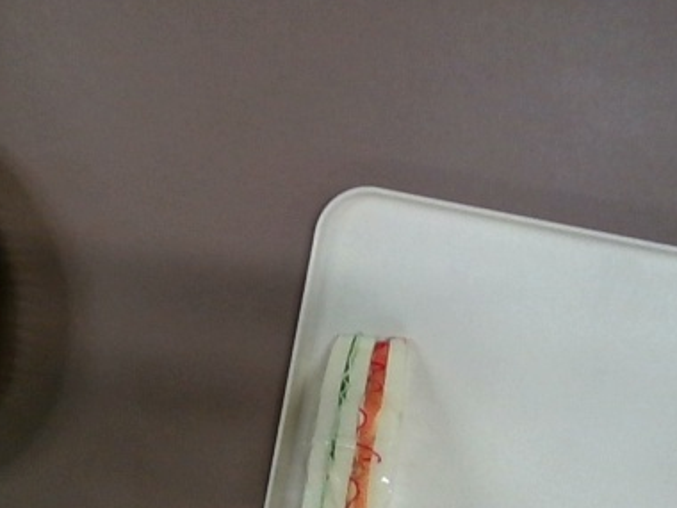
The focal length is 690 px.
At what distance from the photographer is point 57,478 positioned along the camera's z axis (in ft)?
1.65

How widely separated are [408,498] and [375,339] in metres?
0.12

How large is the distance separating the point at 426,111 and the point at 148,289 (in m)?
0.22

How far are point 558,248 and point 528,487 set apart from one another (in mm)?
163

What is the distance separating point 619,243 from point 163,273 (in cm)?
30.1

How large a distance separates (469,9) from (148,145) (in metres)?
0.22

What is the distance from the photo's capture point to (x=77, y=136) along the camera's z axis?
473 millimetres

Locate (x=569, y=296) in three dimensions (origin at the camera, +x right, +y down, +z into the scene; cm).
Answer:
(14.8, 2.8, 44.6)

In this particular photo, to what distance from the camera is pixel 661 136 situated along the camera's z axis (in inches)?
16.98

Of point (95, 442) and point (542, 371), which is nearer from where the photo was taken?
point (542, 371)

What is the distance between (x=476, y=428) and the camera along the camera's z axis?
0.46 m

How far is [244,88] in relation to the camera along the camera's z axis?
0.46 m

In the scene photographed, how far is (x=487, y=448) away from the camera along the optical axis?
46.2 centimetres

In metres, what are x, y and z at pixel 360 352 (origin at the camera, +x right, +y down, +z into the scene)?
(0.015, 0.066, 0.461)

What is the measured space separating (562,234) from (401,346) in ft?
0.41

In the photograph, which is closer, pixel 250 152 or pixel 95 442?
pixel 250 152

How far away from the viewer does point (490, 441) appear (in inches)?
18.16

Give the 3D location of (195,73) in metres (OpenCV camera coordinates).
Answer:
(-0.094, -0.117, 0.460)

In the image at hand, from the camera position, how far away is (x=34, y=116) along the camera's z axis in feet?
1.56

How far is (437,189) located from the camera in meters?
0.45
